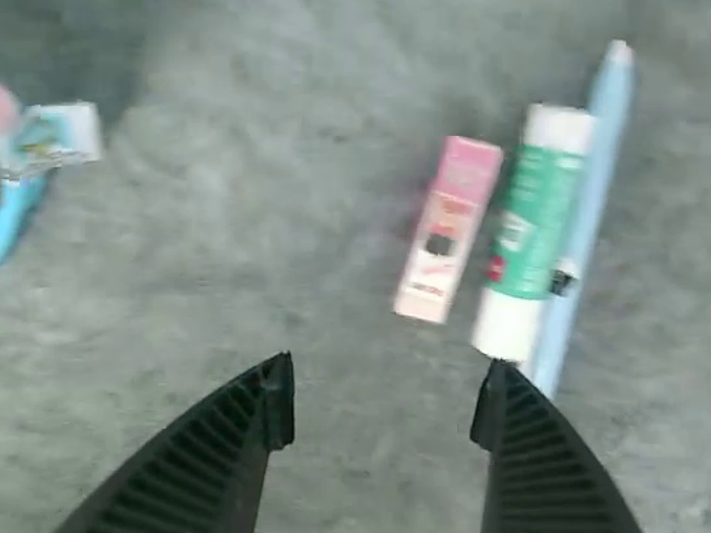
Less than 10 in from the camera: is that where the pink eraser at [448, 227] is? yep
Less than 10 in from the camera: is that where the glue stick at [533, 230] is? yep
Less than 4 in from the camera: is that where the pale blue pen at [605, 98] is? nope
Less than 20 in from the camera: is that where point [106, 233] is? yep
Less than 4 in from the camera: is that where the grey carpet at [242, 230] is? nope
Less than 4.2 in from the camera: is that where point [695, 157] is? nope
